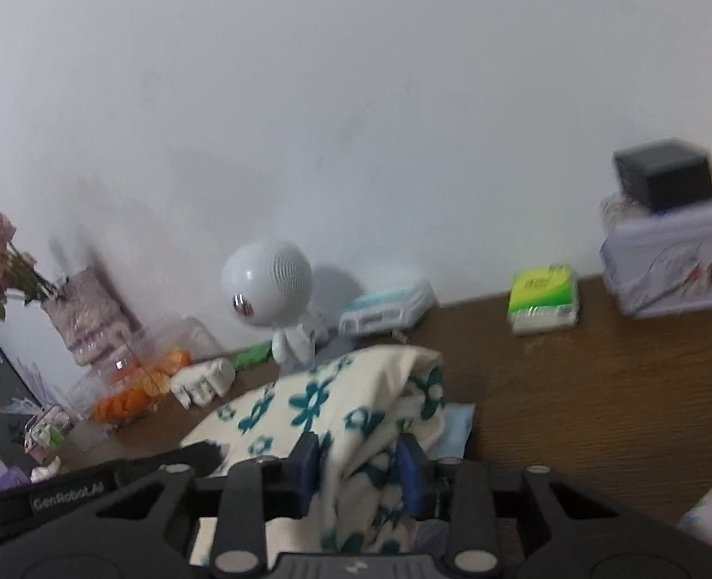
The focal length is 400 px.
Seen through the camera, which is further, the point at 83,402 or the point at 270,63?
the point at 83,402

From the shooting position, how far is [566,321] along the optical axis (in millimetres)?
256

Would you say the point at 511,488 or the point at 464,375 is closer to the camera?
the point at 511,488

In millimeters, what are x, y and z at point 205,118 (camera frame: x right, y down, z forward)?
(-162, -192, 399)

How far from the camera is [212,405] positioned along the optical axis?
1.393ft

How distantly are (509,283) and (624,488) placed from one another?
0.230m

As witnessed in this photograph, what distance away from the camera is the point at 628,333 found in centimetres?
21.9

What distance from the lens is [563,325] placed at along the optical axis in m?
0.258

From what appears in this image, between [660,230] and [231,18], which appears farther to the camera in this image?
[231,18]

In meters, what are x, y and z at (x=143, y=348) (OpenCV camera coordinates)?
(-0.345, 0.087, 0.594)

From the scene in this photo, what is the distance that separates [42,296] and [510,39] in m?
0.799

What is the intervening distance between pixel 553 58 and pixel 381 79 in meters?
0.139

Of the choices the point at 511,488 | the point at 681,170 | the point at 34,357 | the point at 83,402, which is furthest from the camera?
the point at 34,357

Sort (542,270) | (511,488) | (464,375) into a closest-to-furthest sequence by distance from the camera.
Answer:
(511,488)
(464,375)
(542,270)

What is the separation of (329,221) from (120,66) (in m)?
0.357

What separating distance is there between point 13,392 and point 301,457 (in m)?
3.047

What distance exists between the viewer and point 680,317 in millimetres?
201

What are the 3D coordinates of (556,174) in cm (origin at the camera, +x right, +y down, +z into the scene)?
(15.4, -9.4, 28.1)

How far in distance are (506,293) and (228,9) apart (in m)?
0.382

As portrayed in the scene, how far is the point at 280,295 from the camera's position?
1.128 ft

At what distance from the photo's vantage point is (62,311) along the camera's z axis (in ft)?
1.940

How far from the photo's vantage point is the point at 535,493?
7.0 cm

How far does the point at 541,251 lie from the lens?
0.317m
